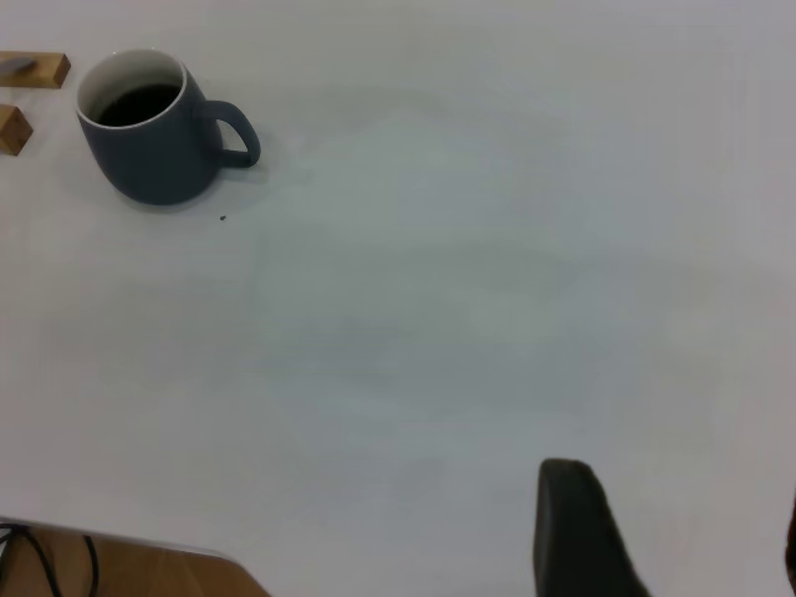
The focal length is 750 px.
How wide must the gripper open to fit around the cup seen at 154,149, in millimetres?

Approx. 94 mm.

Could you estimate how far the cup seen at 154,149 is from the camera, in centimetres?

Approx. 55.0 cm.

